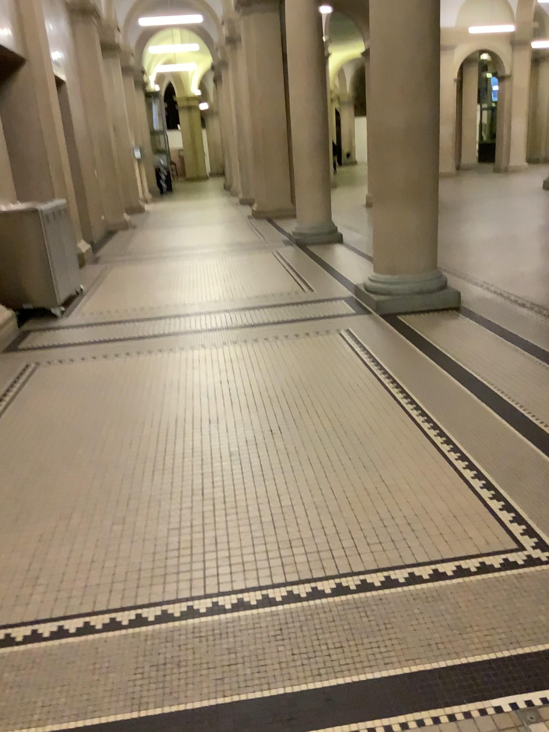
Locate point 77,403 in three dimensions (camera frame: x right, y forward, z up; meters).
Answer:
(-1.17, 3.62, -0.27)

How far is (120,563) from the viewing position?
213 centimetres

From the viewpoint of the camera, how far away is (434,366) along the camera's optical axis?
370cm

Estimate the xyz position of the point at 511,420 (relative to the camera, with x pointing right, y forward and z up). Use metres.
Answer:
(1.16, 2.93, -0.30)

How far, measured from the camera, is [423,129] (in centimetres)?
468

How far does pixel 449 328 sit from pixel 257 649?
3.18 metres

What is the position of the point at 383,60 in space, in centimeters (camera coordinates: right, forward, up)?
(84, 463, 228)

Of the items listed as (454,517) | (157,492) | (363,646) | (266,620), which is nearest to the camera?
(363,646)

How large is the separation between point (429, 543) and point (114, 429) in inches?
70.9

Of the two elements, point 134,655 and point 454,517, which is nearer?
point 134,655

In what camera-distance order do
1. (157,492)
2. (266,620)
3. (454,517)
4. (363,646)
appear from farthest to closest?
1. (157,492)
2. (454,517)
3. (266,620)
4. (363,646)

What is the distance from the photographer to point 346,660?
1.65m

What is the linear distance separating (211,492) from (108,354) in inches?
89.4

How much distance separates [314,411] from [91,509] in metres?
1.26

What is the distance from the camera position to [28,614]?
191cm

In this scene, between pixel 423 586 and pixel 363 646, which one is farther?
pixel 423 586

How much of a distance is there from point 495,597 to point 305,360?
2.33m

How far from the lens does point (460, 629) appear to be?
1.73 metres

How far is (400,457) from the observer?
8.83 feet

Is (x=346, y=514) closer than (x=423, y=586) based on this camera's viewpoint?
No

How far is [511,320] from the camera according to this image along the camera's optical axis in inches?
174

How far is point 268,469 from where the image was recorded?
2.69m

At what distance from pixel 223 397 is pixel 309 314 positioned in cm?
167
